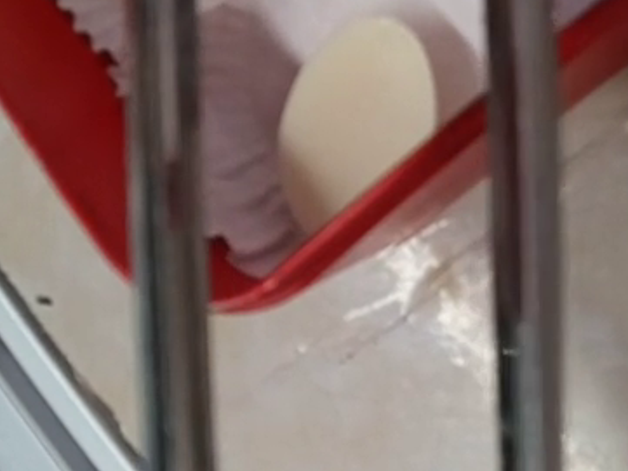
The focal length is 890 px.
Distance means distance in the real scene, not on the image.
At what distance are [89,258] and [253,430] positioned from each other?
0.054 metres

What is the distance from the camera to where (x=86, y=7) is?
0.535ft

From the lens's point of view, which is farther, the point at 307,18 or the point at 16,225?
the point at 16,225

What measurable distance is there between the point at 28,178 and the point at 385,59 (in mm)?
99

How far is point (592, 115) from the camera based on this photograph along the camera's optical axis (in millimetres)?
152

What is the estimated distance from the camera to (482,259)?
0.539ft

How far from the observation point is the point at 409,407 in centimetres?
17.5

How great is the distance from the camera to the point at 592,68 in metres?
0.119

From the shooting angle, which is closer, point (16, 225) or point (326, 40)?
point (326, 40)

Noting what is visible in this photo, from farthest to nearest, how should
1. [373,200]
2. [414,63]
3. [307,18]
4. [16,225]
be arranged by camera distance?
1. [16,225]
2. [307,18]
3. [414,63]
4. [373,200]

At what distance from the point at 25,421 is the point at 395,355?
0.334ft

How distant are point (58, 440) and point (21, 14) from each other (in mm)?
111

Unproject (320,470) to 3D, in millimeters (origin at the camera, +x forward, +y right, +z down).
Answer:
(185, 1, 50)

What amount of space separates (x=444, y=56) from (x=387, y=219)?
0.045 metres

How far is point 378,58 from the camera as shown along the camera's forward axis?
148 millimetres

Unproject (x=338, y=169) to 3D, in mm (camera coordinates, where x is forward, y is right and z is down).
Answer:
(150, 4, -11)

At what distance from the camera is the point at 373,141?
14.7 centimetres

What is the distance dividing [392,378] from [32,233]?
0.093 meters

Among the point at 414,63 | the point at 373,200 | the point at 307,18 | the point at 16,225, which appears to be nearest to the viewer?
the point at 373,200

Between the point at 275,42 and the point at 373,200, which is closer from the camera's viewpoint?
the point at 373,200

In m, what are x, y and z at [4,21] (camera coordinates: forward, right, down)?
(0.144, -0.052, -0.036)

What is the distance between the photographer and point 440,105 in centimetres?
14.6

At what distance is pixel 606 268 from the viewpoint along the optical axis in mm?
155
